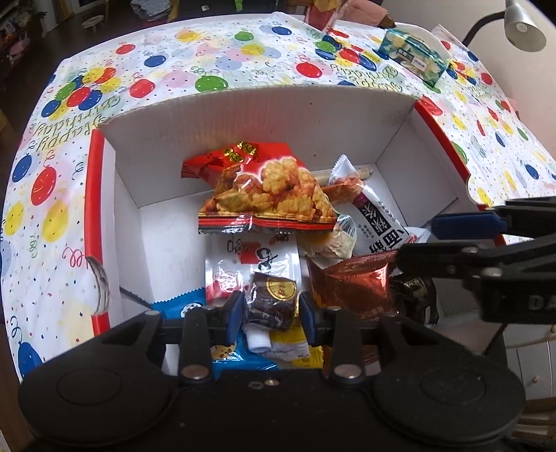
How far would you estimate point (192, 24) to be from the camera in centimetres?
39.8

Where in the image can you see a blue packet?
(181, 306)

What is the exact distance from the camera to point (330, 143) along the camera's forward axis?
23.7 centimetres

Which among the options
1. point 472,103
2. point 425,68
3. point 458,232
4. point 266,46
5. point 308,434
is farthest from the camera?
point 472,103

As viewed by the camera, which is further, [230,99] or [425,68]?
[425,68]

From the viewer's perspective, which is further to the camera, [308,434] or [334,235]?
[334,235]

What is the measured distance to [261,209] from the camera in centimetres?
16.0

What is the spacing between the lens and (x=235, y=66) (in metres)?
0.337

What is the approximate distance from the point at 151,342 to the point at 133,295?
0.088 metres

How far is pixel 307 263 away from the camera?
8.03 inches

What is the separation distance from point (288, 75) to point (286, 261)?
0.309 m

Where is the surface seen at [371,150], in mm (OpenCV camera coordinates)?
(110, -97, 263)

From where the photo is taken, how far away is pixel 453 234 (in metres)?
0.145

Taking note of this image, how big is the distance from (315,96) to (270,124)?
43mm

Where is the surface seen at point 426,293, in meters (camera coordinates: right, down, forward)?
(0.135, 0.050, 0.196)

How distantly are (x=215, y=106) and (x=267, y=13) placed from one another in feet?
1.756

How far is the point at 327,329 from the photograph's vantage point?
9.9 centimetres

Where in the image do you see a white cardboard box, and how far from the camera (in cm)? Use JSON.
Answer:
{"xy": [278, 101], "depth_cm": 17.4}

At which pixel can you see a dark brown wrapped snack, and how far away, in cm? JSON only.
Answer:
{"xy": [273, 300], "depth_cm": 15.2}

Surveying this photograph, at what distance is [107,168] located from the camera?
0.443ft
